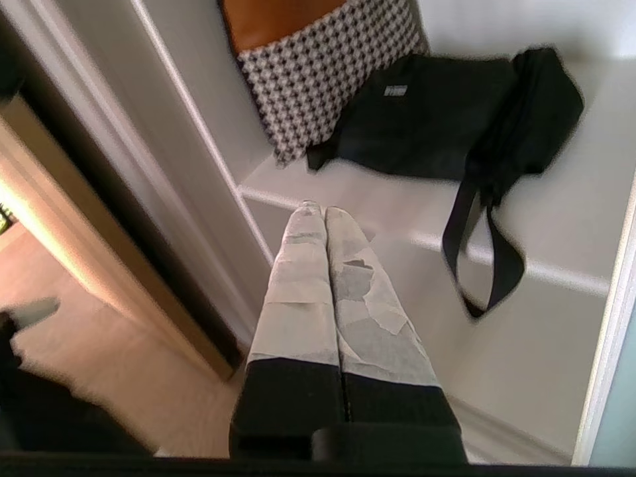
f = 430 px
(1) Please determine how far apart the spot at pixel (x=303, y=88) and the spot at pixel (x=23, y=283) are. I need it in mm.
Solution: 1762 mm
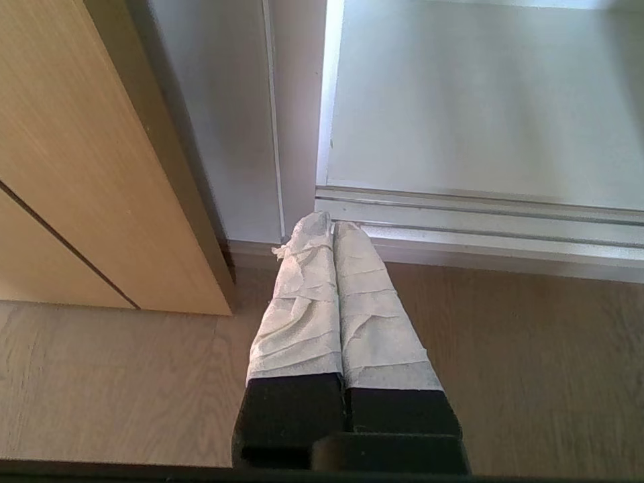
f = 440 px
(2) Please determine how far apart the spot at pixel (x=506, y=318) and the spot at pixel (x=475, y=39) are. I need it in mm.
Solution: 590 mm
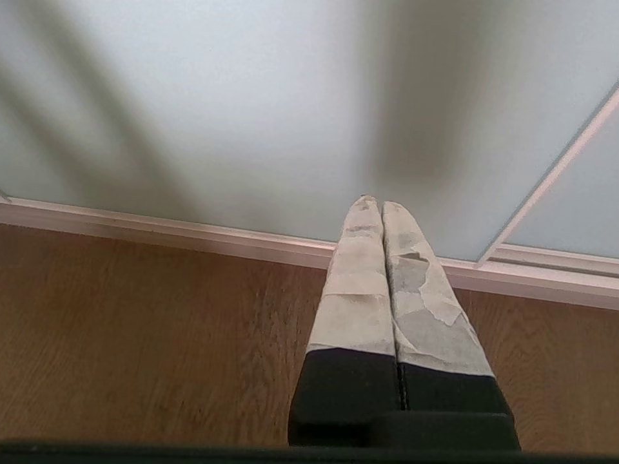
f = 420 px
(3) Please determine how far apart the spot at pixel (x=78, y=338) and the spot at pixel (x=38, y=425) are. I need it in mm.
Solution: 140 mm
